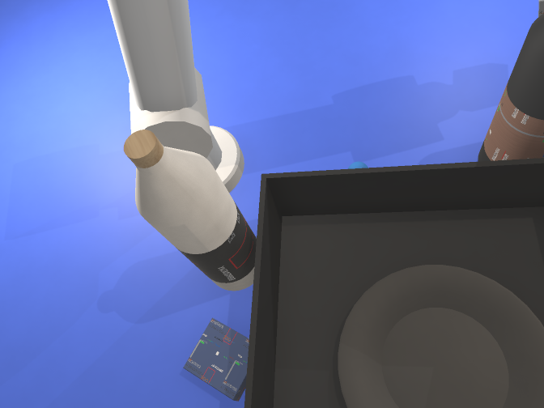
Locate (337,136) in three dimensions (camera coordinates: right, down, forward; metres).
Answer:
(0.107, -0.111, 0.709)

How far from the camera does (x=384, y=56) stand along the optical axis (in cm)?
76.6

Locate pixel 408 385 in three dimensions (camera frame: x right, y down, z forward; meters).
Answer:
(0.165, 0.219, 0.520)

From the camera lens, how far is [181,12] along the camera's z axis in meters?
0.442

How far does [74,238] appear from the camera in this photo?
721 millimetres

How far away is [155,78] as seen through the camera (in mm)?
491

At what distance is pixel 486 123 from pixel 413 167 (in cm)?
22.9

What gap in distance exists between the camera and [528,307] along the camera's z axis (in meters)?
0.520

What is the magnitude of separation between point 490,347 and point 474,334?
0.87 inches

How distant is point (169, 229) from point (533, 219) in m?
0.481

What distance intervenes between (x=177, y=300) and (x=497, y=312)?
0.430 m

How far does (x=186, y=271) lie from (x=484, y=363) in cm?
41.8

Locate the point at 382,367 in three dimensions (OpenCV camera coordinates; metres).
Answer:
(0.137, 0.203, 0.534)

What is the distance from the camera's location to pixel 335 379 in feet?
1.780

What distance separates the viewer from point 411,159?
66.4 cm

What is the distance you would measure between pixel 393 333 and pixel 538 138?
0.294 meters

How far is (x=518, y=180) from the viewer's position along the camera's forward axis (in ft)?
1.736

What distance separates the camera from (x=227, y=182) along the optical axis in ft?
2.217
